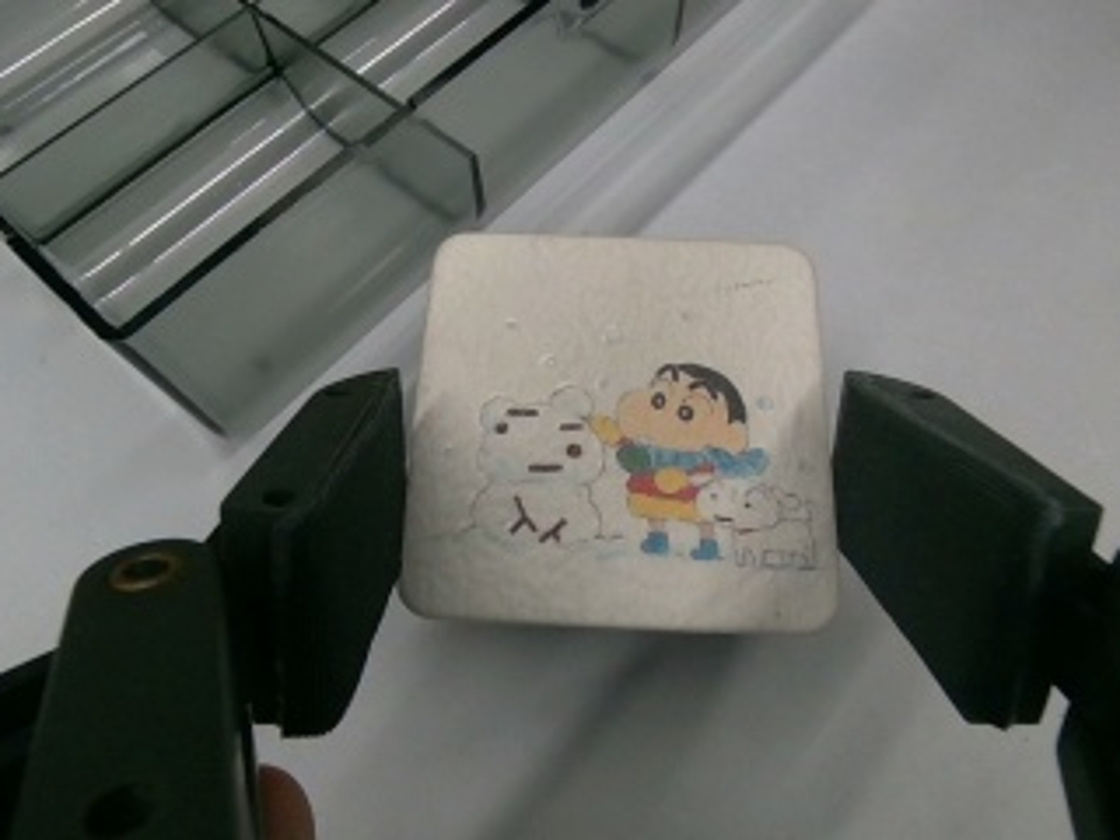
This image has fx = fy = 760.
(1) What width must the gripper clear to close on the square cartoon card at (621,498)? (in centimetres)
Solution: 5.2 cm
